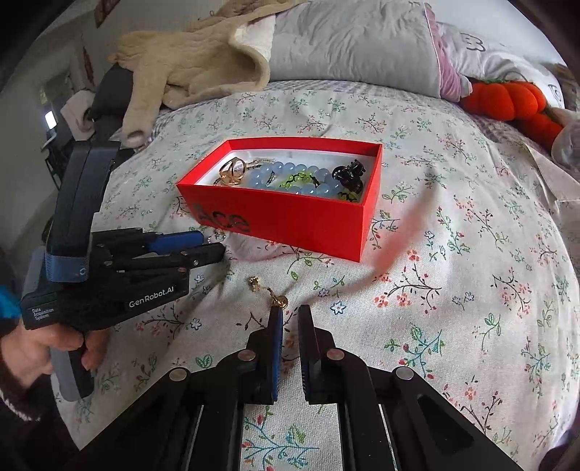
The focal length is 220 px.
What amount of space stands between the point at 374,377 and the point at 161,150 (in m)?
0.552

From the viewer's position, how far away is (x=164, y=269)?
129mm

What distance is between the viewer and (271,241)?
0.200m

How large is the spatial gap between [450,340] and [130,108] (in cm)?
113.9

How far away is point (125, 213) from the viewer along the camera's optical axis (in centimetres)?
27.4

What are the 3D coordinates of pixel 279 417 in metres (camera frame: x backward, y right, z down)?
(-0.101, -0.006, 0.091)

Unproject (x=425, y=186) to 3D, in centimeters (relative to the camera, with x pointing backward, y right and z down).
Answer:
(-21.6, 15.5, -8.0)

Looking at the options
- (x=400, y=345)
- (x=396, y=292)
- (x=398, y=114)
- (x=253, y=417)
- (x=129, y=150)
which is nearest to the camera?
(x=253, y=417)

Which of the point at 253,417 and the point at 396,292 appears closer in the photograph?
the point at 253,417

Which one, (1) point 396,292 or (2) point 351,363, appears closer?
(2) point 351,363

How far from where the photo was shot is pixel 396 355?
4.90 inches

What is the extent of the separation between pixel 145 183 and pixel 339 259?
14.00 inches

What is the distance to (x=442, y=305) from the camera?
13.8 centimetres

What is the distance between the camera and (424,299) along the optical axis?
0.144 meters

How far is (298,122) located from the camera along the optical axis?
1.256 feet

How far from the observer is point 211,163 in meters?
0.226

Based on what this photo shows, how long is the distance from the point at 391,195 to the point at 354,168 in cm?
8.2
